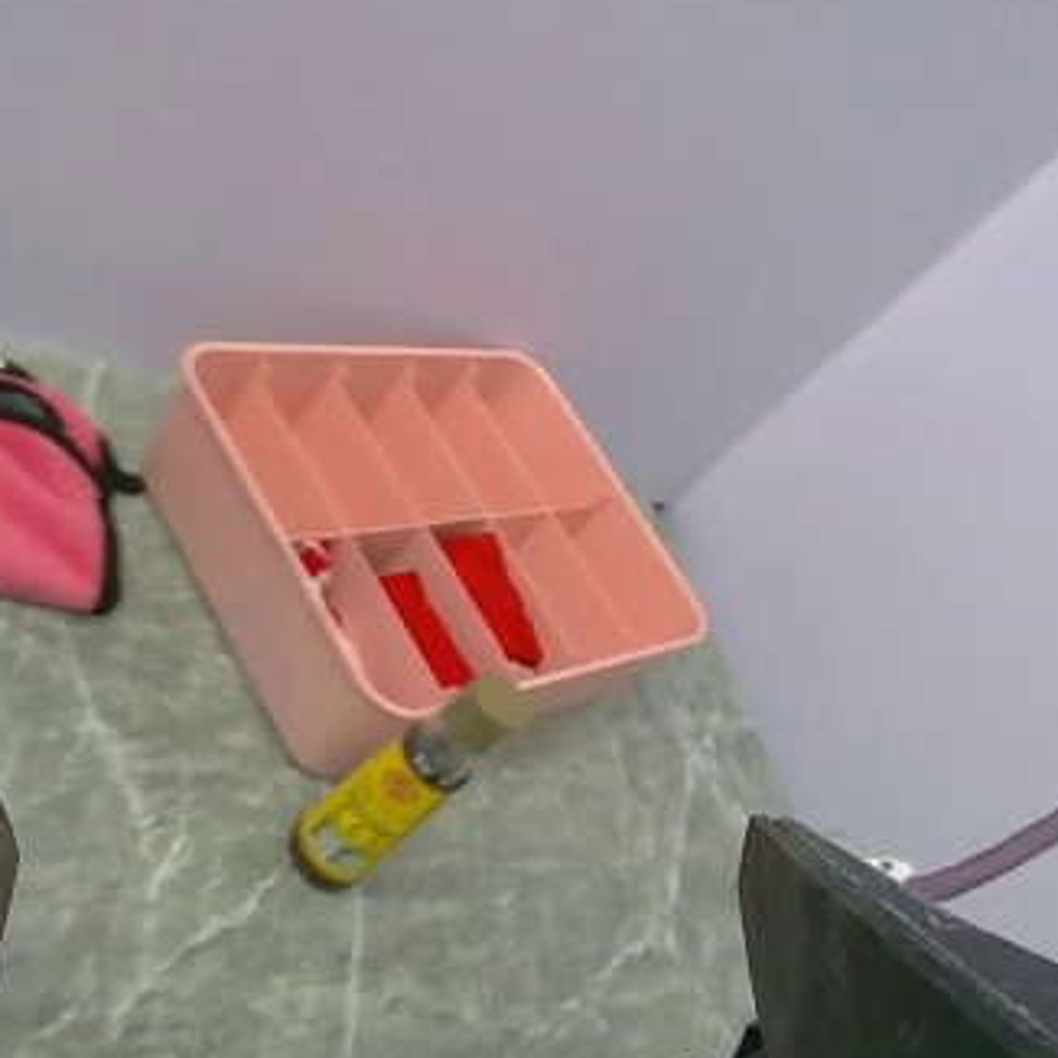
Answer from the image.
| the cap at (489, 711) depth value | 54.0 centimetres. |
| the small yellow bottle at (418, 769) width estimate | 3.7 centimetres. |
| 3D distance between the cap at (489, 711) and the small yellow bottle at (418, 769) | 4.7 centimetres. |
